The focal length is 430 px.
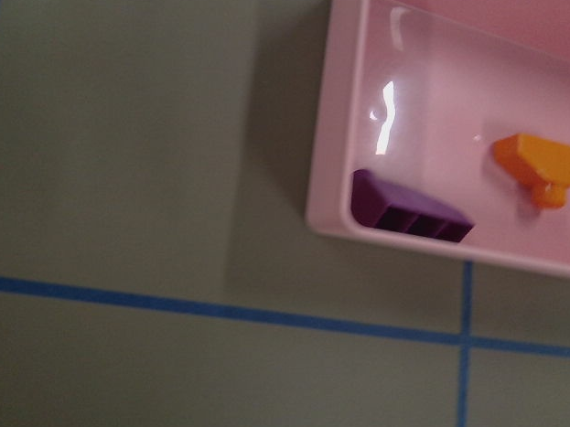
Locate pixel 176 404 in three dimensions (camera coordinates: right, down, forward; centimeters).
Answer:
(-7.7, 13.6, 30.1)

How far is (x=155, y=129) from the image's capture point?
0.320 m

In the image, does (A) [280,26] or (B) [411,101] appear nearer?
(A) [280,26]

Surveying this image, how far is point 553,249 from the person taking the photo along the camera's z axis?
1.312ft

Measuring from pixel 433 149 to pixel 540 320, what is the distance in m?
0.185

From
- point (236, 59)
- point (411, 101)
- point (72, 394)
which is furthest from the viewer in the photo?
point (411, 101)

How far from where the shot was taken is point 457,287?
36.9 centimetres

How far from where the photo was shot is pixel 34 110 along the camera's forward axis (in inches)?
11.79

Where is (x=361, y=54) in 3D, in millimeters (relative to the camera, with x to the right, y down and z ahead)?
(49, -101, 270)

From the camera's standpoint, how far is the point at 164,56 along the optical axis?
328 mm

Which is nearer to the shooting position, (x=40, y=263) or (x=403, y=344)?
(x=40, y=263)

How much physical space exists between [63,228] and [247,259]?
13.2 cm

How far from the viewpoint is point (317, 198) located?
307 mm

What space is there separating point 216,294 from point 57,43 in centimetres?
21.8

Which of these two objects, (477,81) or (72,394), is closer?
(72,394)

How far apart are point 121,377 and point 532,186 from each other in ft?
1.235

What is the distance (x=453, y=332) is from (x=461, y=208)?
0.356ft

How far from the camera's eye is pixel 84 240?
0.298m

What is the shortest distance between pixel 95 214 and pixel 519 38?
1.359 ft

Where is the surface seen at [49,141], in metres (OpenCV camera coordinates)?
(-0.166, -0.051, 0.300)

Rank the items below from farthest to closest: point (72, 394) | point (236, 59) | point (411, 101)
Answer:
1. point (411, 101)
2. point (236, 59)
3. point (72, 394)

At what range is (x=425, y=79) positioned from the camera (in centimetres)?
38.4

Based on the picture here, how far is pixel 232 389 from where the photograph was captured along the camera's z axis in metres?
0.312
